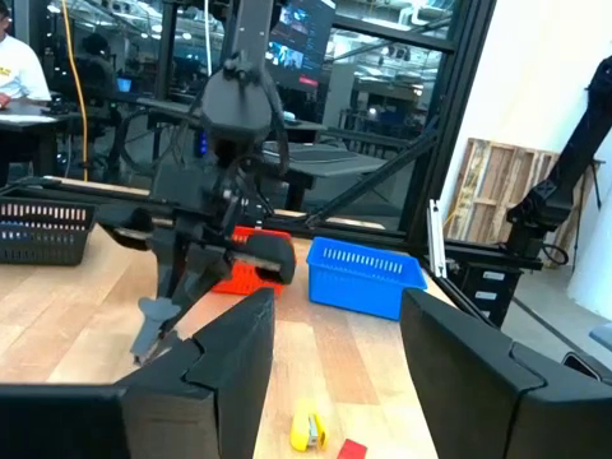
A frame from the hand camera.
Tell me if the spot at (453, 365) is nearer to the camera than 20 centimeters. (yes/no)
Yes.
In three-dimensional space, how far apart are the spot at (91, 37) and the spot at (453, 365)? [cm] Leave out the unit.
317.1
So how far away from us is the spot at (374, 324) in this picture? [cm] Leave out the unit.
51.7
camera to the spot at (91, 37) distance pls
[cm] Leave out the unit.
261.9
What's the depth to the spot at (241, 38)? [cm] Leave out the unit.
36.9
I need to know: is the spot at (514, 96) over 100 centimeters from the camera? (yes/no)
Yes.
